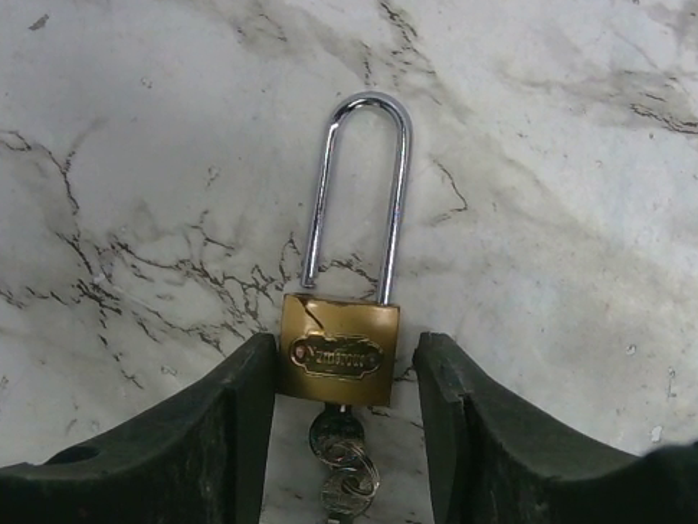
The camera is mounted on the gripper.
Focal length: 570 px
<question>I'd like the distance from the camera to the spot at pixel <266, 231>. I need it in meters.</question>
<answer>It's 0.155 m away.</answer>
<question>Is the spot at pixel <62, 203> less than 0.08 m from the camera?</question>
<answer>no</answer>
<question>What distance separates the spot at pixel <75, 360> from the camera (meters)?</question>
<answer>Its depth is about 0.161 m.</answer>
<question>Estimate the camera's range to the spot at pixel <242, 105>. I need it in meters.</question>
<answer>Around 0.155 m.</answer>
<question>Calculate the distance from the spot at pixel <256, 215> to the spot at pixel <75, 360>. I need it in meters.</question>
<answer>0.066 m</answer>
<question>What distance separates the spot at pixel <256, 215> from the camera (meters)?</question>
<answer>Close to 0.155 m.</answer>
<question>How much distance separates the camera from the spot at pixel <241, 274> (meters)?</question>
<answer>It's about 0.156 m away.</answer>
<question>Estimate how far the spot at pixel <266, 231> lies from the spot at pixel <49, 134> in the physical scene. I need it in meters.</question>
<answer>0.067 m or so.</answer>
